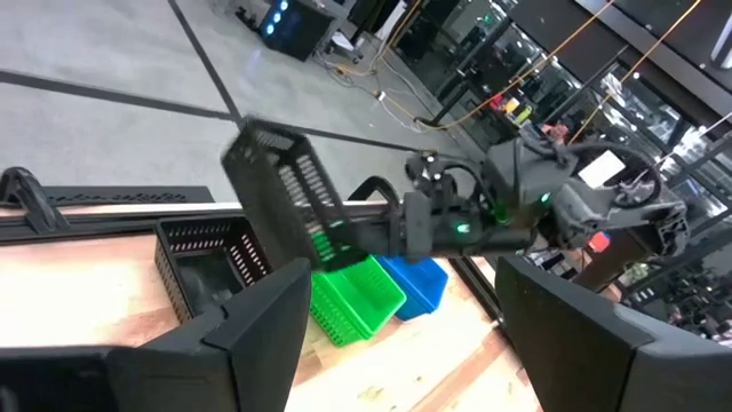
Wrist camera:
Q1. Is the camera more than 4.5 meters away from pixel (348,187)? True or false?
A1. False

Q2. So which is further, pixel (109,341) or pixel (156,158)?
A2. pixel (156,158)

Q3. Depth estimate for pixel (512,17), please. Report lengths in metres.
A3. 4.47

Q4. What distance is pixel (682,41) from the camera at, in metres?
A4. 3.74

